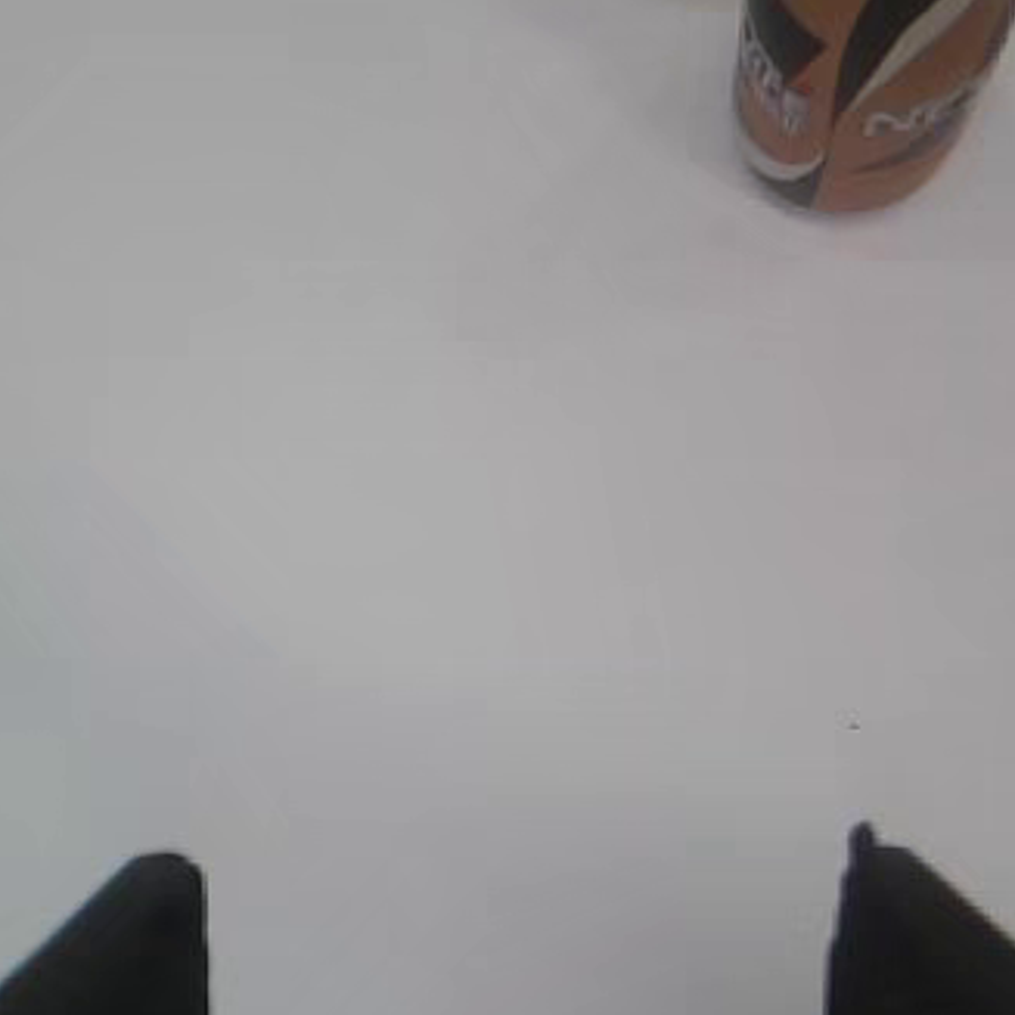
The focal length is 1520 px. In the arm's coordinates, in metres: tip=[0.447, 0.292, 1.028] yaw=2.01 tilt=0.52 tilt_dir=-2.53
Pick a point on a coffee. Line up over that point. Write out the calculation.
Coffee: pixel (883, 35)
Going straight down, the gripper lands at: (602, 834)
Error right in the image ≈ 0.058 m
Error up in the image ≈ 0.161 m
Image right, in the arm's axes = (cos(yaw), sin(yaw)) = (cos(2.01), sin(2.01)) = (-0.425, 0.905)
Image up, in the arm's axes = (-sin(yaw), cos(yaw)) = (-0.905, -0.425)
Move = error right * image right + error up * image up = 0.058 * (-0.425, 0.905) + 0.161 * (-0.905, -0.425) = (-0.170, -0.016) m
Goal = tip + move = (0.447, 0.292) + (-0.170, -0.016) = (0.277, 0.276) m
Distance to move = sqrt((-0.170)^2 + (-0.016)^2) = 0.171 m
Lined up before the move (within 0.02 m)? 0.171 >= 0.02, so no
